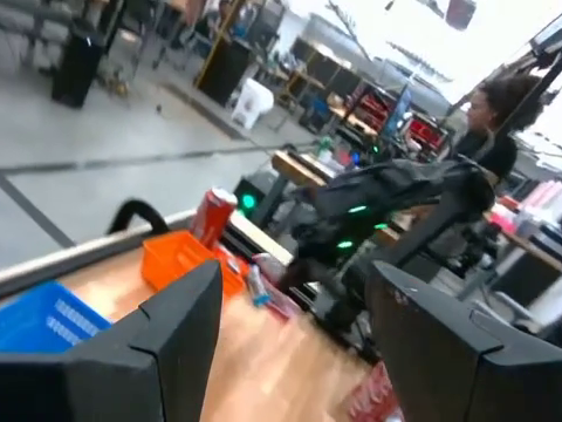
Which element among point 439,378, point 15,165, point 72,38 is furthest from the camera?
point 72,38

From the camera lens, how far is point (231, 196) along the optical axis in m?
0.738

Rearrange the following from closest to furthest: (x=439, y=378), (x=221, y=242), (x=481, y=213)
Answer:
(x=439, y=378), (x=481, y=213), (x=221, y=242)

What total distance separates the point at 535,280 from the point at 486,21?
299.4 centimetres

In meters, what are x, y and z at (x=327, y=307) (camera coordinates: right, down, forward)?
(0.095, 0.202, 0.795)

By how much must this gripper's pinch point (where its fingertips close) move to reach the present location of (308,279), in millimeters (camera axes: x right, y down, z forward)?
(39, 91, 506)

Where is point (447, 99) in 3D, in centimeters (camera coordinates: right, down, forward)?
(213.2, -143.3, 495.3)

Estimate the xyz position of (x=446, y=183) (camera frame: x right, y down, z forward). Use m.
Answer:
(0.265, -0.044, 0.619)

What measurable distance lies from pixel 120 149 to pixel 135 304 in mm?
2740

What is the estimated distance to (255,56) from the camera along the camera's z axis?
5.349 m

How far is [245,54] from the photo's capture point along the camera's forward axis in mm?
5366

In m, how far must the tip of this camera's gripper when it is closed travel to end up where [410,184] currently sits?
0.479

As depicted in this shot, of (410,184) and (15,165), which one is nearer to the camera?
(410,184)

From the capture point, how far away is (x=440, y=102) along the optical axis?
4974mm

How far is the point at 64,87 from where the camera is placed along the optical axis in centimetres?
307.5

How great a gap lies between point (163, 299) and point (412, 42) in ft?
18.110

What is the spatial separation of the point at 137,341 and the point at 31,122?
3.094m

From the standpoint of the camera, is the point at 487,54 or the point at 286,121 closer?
the point at 487,54

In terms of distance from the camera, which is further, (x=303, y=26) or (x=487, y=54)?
(x=303, y=26)

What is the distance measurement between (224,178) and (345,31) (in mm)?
2852

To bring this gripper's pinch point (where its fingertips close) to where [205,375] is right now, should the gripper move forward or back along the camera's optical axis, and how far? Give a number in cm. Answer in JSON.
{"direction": "back", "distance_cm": 2.5}

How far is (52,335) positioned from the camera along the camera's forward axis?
423 millimetres

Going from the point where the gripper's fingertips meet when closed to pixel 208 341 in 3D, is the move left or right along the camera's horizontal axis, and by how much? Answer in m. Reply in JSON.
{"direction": "left", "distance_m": 0.021}

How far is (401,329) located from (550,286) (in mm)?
4593

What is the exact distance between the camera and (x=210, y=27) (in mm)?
5388

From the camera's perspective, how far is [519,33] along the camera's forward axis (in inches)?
171.98

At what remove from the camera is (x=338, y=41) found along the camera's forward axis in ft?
16.752
